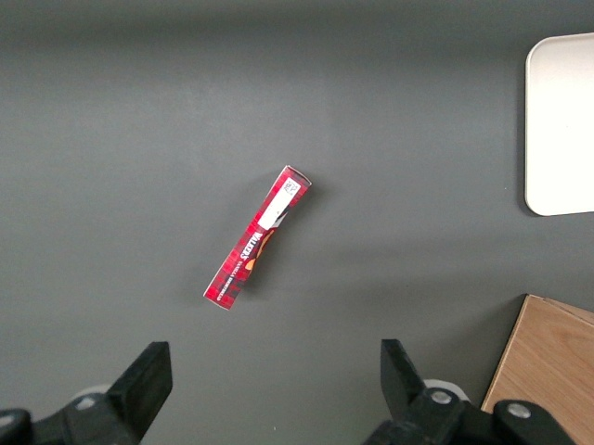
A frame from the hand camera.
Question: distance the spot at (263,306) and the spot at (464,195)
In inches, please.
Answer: around 14.3 inches

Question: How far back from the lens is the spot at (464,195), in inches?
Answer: around 22.1 inches

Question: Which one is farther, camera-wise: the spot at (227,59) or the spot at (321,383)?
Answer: the spot at (321,383)

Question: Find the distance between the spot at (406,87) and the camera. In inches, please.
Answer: around 21.0 inches

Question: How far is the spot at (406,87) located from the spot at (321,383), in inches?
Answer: around 19.5 inches

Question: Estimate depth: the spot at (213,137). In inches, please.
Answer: around 21.3 inches

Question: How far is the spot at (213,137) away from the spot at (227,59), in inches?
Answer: around 4.5 inches

